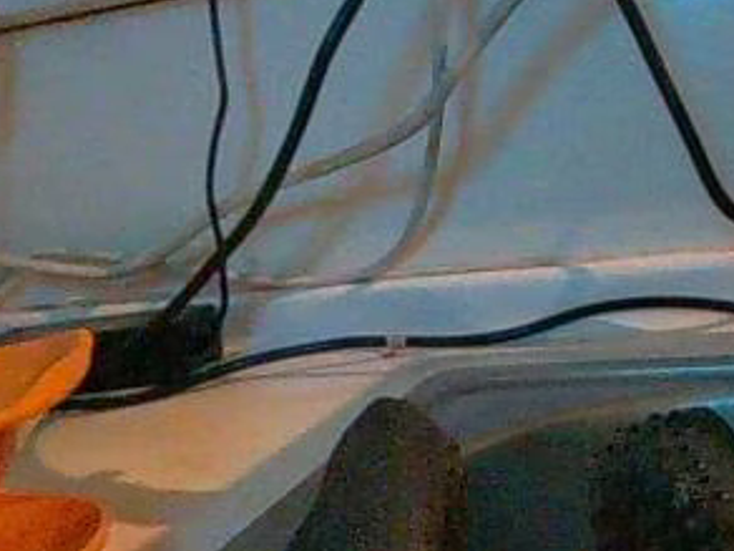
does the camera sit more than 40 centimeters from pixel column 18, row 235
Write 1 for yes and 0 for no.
1
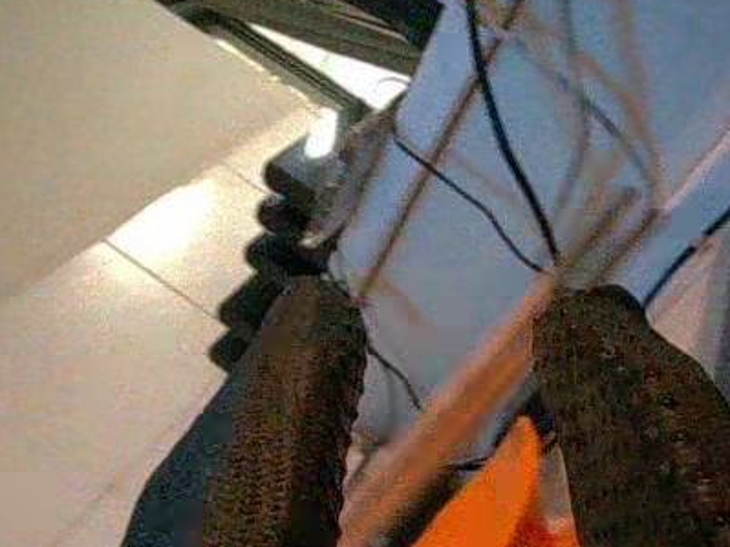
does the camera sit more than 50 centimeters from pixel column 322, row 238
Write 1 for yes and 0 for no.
1
